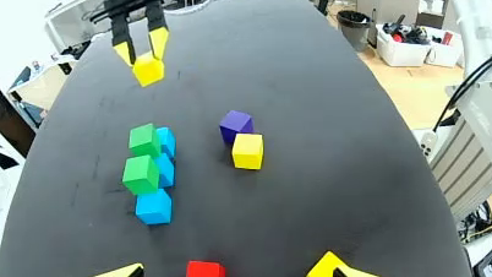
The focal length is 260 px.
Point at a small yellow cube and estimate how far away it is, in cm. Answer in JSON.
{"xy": [247, 145], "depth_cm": 29.2}
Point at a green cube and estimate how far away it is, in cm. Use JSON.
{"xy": [142, 172], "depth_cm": 25.5}
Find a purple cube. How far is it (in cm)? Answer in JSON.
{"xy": [238, 120], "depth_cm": 31.4}
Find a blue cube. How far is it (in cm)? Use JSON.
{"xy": [153, 206], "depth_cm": 26.5}
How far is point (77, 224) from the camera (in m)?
0.301
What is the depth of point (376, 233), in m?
0.242
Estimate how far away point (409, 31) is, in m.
1.410
